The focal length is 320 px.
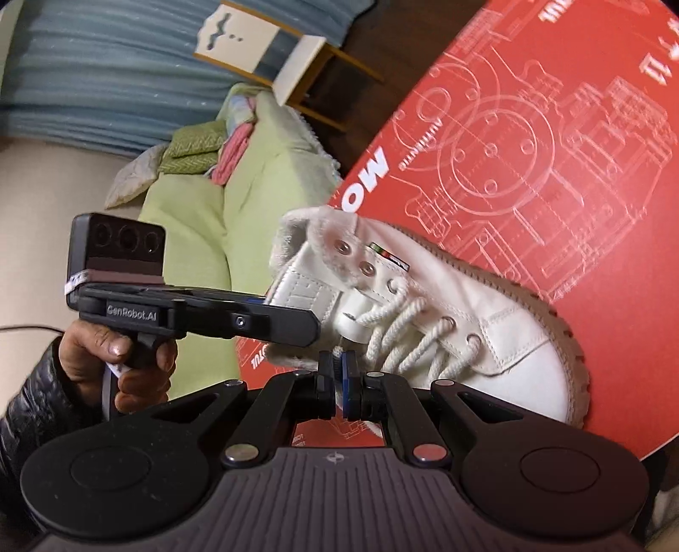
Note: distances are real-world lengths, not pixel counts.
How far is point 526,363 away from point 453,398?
0.309ft

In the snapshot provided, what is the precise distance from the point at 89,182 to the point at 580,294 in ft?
8.082

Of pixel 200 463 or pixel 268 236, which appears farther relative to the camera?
pixel 268 236

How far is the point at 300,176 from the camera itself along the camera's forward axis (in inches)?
42.49

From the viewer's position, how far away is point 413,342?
0.162 m

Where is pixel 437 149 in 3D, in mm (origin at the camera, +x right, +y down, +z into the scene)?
(95, -131, 268)

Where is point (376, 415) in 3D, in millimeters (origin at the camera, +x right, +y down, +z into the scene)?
(13, 42, 97)

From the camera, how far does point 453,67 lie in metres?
0.254

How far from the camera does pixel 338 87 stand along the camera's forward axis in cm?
170.9

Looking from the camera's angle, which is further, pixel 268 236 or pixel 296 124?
pixel 296 124

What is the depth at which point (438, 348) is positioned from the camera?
157 millimetres

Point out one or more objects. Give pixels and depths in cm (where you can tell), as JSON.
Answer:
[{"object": "wooden chair", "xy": [306, 63], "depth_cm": 117.8}, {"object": "white lace", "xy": [337, 352]}, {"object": "green sofa", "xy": [203, 204], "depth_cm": 158.0}]

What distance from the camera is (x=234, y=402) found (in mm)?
79

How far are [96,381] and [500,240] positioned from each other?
33.6 cm

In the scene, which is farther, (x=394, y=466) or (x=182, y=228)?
(x=182, y=228)

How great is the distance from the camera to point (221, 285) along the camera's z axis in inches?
52.61

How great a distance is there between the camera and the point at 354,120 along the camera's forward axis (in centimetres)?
152.1

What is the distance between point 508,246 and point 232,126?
182.1 cm
